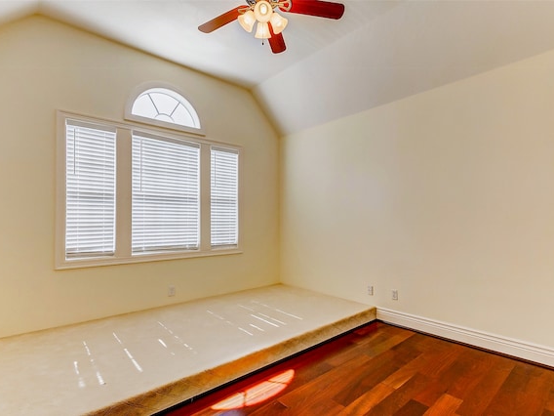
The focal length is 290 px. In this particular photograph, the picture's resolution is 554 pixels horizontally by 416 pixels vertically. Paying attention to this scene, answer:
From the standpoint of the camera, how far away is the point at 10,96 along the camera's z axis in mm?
2871

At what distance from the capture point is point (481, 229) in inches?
111

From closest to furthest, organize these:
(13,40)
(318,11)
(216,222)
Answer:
(318,11) → (13,40) → (216,222)

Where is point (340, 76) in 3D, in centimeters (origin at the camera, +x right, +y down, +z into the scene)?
(79, -162, 360)

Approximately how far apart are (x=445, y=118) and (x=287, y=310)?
2.80 m

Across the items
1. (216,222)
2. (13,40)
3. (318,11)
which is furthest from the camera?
(216,222)

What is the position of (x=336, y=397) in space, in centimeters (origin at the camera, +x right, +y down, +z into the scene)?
(43, 136, 209)

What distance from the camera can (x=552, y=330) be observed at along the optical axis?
244 centimetres

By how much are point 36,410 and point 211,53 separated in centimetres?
366

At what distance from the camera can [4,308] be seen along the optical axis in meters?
2.82

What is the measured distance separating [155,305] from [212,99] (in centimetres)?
289

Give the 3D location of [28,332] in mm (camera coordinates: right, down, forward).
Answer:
(-2408, 1207, 2900)

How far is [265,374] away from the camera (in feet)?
8.08

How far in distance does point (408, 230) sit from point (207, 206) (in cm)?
267

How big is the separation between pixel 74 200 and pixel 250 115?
2685mm

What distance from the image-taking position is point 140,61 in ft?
11.9

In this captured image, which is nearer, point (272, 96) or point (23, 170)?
point (23, 170)

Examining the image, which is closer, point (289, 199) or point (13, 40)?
point (13, 40)

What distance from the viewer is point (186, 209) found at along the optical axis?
13.3ft

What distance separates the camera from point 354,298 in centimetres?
387

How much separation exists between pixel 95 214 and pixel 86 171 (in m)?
0.48

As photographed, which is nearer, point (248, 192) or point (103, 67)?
point (103, 67)

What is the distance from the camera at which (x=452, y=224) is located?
302cm
